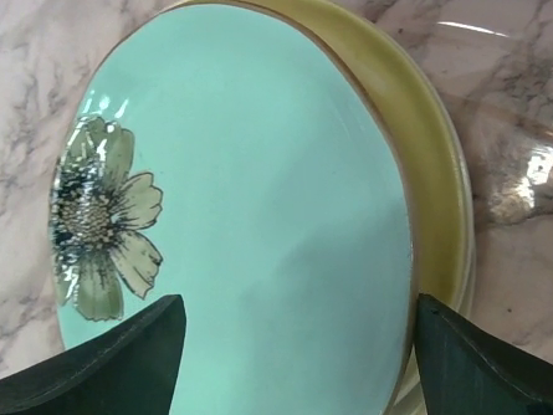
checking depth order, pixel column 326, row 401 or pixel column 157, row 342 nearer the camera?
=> pixel column 157, row 342
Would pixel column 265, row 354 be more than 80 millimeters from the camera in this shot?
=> yes
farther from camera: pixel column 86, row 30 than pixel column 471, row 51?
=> yes
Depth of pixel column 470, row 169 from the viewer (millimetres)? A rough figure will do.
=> 229
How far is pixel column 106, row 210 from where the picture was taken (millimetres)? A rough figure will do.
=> 246
